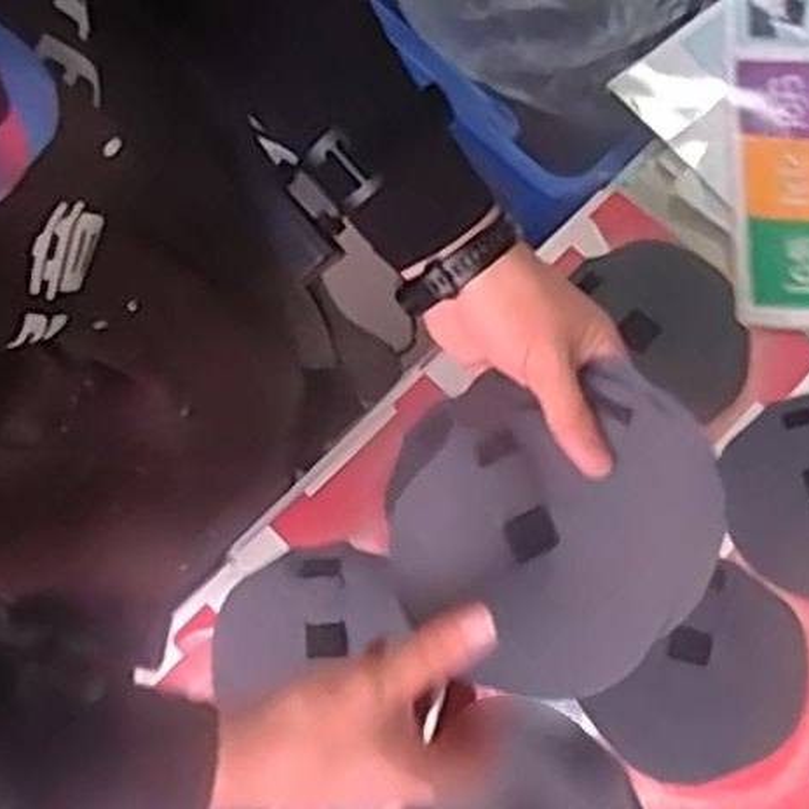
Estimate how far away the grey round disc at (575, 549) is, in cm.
55.2
